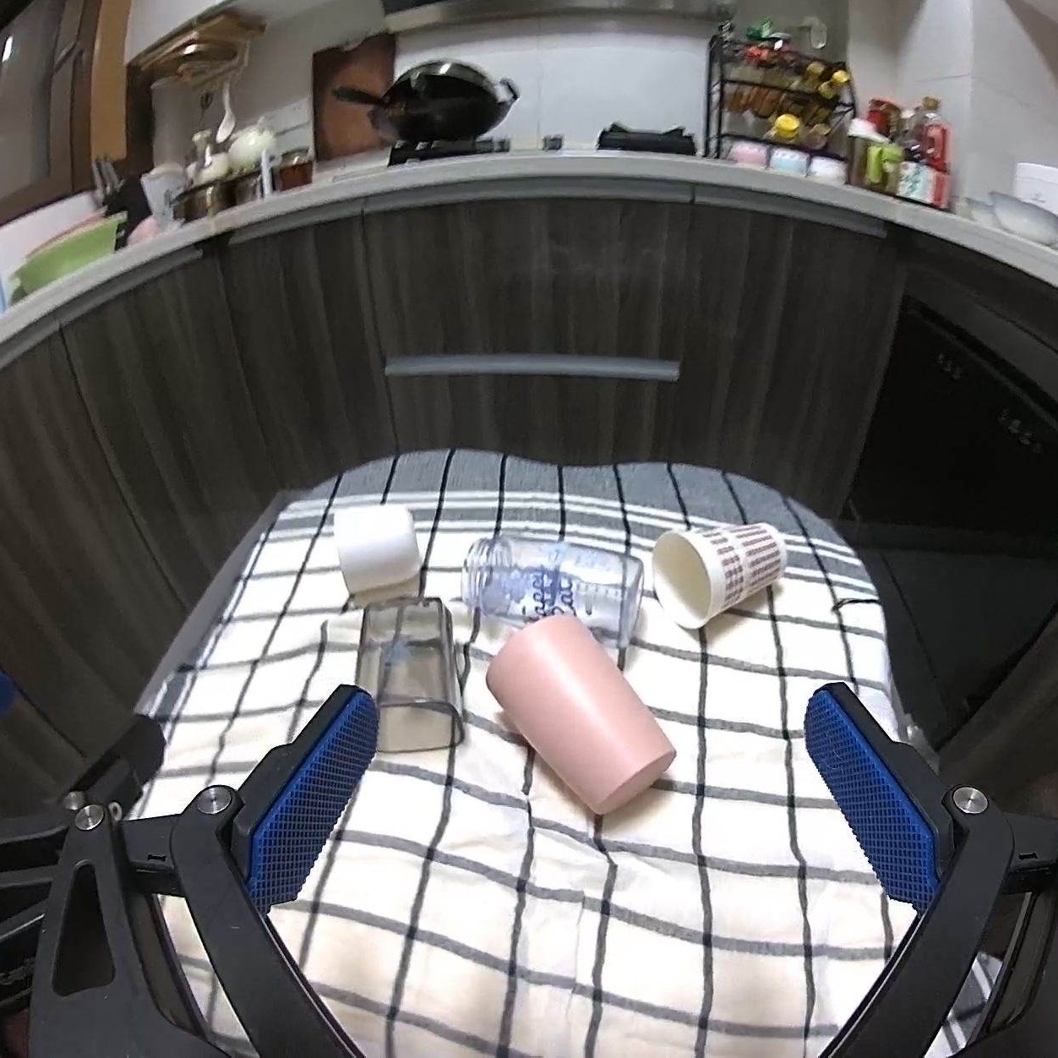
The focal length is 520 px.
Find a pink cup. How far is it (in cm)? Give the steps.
Pixel: (566, 697)
Edges: (533, 746), (625, 677)
Apparent size = √((625 - 533)² + (746 - 677)²) = 115 px
True size ≈ 6.6 cm
Depth = focal length × true size / apparent size = 520 × 6.6 / 115 = 29.8 cm
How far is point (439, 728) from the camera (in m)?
0.324
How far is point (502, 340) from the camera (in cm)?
93.7
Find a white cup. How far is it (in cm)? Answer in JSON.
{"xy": [373, 537], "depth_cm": 38.6}
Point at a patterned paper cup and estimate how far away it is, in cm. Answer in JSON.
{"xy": [707, 571], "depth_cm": 35.4}
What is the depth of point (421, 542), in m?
0.471
